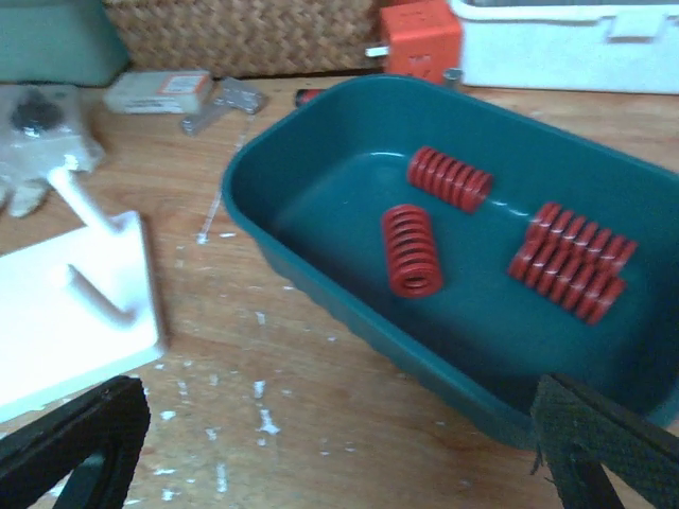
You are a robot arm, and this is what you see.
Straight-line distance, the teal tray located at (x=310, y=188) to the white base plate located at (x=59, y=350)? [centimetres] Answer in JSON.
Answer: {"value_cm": 18.9}
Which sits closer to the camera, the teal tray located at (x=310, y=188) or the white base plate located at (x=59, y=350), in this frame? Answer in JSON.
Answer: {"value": "white base plate"}
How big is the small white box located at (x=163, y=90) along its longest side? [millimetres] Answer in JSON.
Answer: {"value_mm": 103}
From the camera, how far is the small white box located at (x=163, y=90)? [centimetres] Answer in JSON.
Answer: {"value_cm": 39.9}
